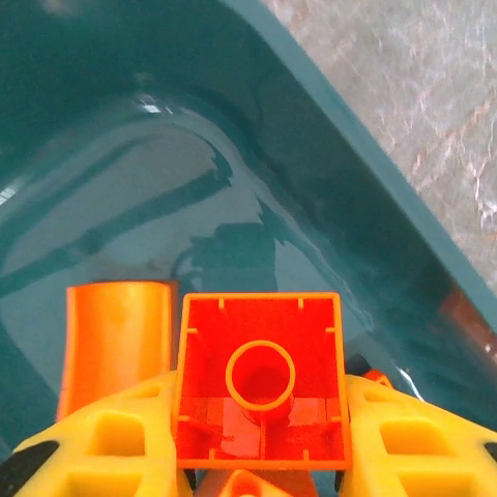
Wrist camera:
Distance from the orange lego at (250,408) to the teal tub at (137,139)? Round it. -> Approximately 11 centimeters.
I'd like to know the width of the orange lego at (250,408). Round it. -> 3 centimeters
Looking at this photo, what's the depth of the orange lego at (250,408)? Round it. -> 7 centimeters from the camera.
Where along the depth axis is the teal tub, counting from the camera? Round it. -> It's about 15 centimeters away.
